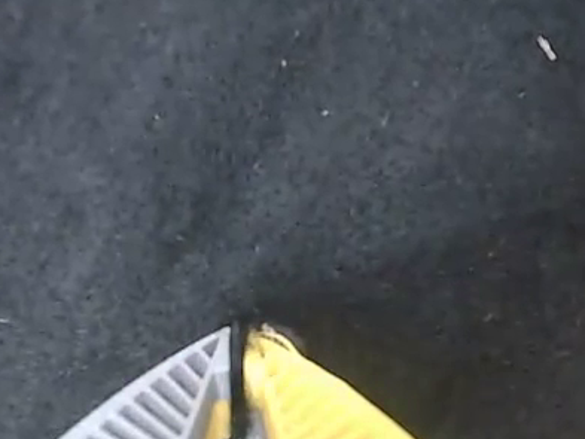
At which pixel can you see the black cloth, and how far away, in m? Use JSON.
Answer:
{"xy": [110, 78], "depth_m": 0.113}

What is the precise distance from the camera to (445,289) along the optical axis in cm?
12.3

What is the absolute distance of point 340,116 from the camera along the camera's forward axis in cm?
11.6

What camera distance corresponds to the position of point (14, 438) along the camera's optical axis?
126mm

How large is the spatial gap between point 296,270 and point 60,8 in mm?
59

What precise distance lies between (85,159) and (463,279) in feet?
0.23

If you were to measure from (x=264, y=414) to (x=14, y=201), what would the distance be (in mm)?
56

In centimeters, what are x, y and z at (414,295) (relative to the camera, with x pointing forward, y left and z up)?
(12.3, -2.2, -1.4)

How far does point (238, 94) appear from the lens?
4.50 inches

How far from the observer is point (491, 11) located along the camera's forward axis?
4.45 inches

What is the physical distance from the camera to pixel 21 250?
119mm

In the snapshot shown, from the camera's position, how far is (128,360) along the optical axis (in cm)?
12.4

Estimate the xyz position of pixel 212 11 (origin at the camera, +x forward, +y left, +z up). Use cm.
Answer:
(11.1, 1.3, 3.4)

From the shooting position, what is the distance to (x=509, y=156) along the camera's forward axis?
118 millimetres

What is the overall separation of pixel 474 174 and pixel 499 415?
0.05 m
